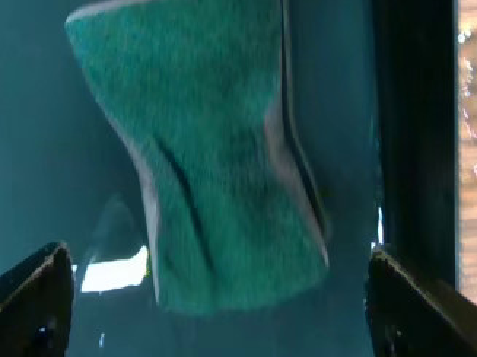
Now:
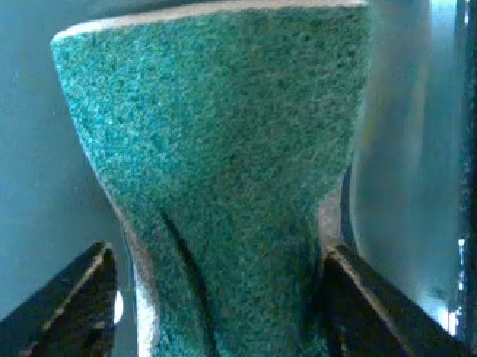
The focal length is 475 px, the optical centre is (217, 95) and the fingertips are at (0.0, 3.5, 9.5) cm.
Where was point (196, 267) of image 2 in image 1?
[179, 168]
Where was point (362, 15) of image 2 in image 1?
out of view
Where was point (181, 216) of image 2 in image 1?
[165, 135]
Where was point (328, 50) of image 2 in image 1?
[250, 13]
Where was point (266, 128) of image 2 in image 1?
[214, 70]
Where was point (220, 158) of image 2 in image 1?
[186, 93]
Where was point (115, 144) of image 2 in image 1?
[115, 91]
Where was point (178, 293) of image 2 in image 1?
[170, 188]
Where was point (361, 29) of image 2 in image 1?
out of view
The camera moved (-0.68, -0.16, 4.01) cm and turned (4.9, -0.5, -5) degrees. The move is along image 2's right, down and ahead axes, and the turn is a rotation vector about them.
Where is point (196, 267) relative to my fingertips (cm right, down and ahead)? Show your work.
Same point in image 1: (179, 168)
Lens distortion: small
Without the rotation = (179, 168) rotated by (-4.9, 0.5, 5) degrees = (174, 207)
Disparity in y = 207 - 267 = -60 px
Pixels from centre = 207 - 95 = 112 px
Depth = (focal length * move down - pixels from centre * move ahead) / disparity = (475 * (-0.16) - 112 * 4.01) / (-60) = (-76 - 449.12) / (-60) = -525.12 / (-60) = 8.8 cm
Right of the camera = (x - centre x) * depth / focal length = (196 - 217) * 8.8 / 475 = -0.4 cm
Down from the camera = (y - centre y) * depth / focal length = (267 - 95) * 8.8 / 475 = 3.2 cm
Offset = (right, down, depth) - fingertips = (-0.4, 3.2, 8.8) - (0.0, 3.5, 9.5) = (-0.4, -0.3, -0.7) cm
Would closing now pinch that exact spot? yes
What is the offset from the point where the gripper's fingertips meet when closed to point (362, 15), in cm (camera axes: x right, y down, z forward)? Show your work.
Same point in image 1: out of view, so can't triangulate
Depth by eye: about 7.7 cm
Right of the camera = (x - centre x) * depth / focal length = (362 - 217) * 7.7 / 475 = 2.4 cm
Down from the camera = (y - centre y) * depth / focal length = (15 - 95) * 7.7 / 475 = -1.3 cm
Offset = (right, down, depth) - fingertips = (2.4, -1.3, 7.7) - (0.0, 3.5, 9.5) = (2.4, -4.8, -1.8) cm
Would closing now pinch that exact spot? no
